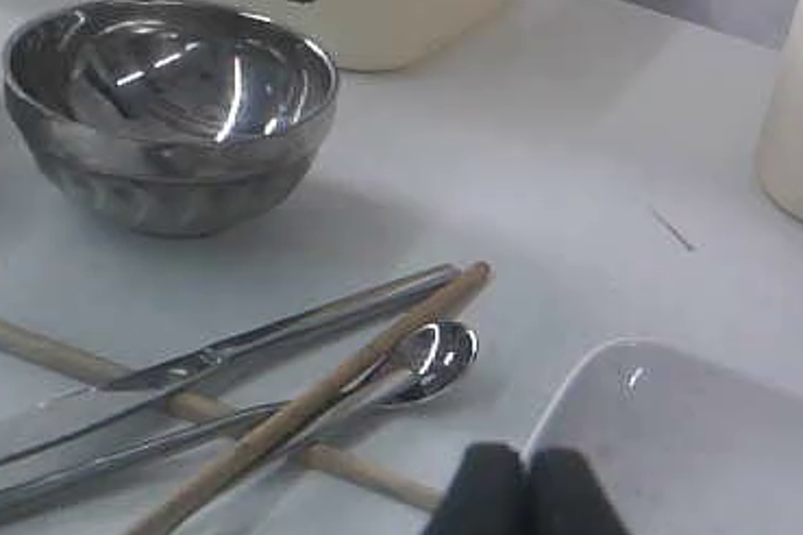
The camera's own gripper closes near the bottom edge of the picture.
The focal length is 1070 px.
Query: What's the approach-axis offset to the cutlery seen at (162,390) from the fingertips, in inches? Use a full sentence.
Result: Along the tool axis, the cutlery seen at (162,390) sits beyond the tool tip by 8.4 in.
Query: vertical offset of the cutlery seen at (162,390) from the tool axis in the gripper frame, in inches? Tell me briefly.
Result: Shift 4.0 in down.
